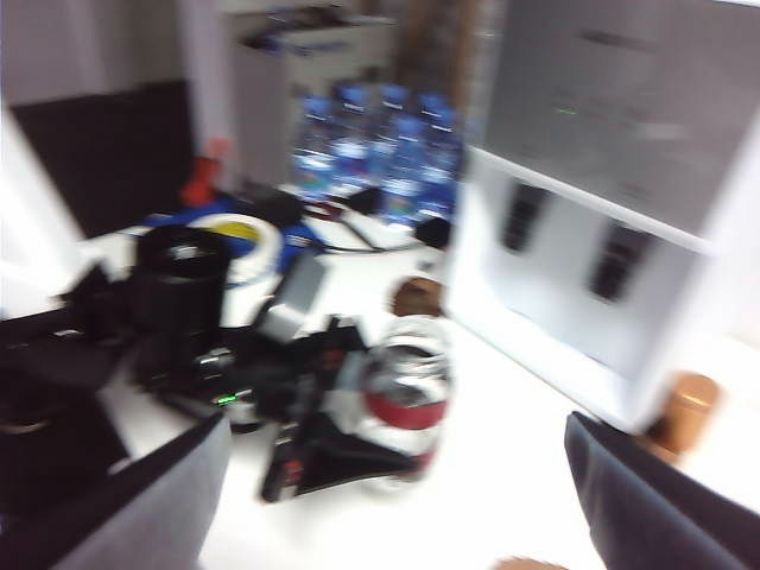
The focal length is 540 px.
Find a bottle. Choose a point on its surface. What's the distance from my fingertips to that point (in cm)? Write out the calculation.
Where the fingertips would meet: at (336, 493), depth ≈ 9.6 cm
Bottle: at (312, 157), depth ≈ 86.6 cm
Forward = object depth - fingertip depth = 86.6 - 9.6 = 77.0 cm
Right of the fingertips ≈ -11.0 cm
Down from the fingertips ≈ -24.0 cm
Distance = √(forward² + right² + down²) = √(77.0² + (-11.0)² + (-24.0)²) = 81.4 cm
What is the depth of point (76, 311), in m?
0.364
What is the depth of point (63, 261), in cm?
36.5
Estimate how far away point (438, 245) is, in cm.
80.6
